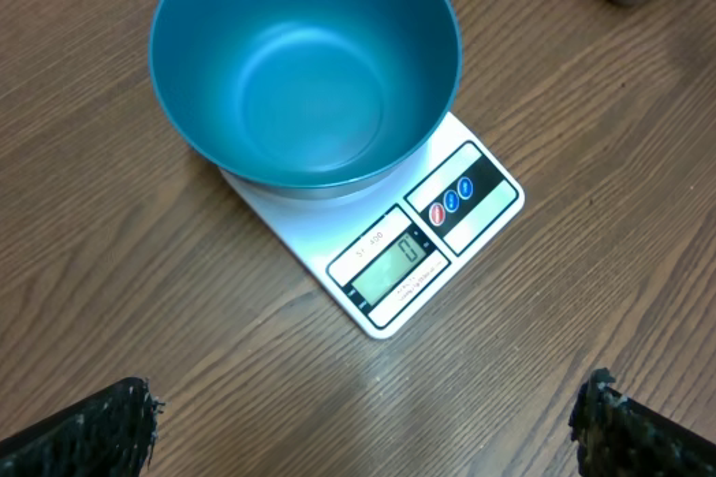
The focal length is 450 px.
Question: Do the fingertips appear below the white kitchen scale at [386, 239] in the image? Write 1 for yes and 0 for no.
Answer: 1

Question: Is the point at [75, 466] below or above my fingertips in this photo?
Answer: Below

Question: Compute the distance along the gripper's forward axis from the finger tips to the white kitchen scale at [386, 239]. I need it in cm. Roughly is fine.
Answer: Around 20 cm

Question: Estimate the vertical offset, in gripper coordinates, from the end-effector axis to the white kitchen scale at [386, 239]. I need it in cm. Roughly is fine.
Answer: Down 5 cm

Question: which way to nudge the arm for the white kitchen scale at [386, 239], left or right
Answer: Right

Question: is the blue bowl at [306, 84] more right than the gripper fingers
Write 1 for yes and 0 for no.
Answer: 0

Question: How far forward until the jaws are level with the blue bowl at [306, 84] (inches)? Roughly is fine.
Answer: Around 10 in

